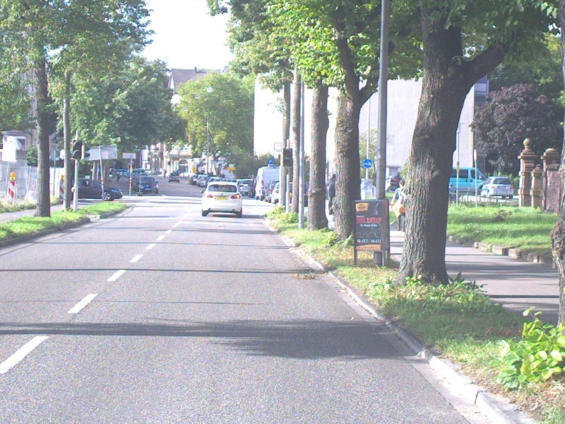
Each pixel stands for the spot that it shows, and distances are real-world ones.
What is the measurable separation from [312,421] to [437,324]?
6.08 m

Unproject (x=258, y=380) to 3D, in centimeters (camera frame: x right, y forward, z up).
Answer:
(-19, 1266, -133)

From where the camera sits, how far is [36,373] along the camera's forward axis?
1271 centimetres

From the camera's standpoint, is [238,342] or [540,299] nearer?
[238,342]

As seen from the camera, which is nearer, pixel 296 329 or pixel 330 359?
pixel 330 359

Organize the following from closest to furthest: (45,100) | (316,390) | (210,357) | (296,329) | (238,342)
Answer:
(316,390)
(210,357)
(238,342)
(296,329)
(45,100)

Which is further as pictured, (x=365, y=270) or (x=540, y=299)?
(x=365, y=270)

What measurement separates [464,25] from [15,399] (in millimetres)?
9445

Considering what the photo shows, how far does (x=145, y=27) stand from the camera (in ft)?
173

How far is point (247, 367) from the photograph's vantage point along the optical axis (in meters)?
13.5

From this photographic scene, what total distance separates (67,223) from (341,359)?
35952mm

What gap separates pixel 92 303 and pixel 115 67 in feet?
112

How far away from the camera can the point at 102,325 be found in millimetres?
17364

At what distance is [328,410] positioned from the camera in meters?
11.1

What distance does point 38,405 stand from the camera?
427 inches

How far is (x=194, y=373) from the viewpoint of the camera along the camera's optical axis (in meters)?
13.0

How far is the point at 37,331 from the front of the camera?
16.5m

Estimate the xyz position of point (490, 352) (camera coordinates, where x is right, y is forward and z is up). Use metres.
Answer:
(1.75, 13.54, -1.18)

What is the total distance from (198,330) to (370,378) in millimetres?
4332

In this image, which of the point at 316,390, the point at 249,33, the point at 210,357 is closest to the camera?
the point at 316,390

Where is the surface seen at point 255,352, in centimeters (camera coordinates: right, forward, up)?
(-25, 1472, -129)

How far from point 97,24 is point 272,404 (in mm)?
41160

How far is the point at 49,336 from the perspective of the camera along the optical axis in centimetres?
1583
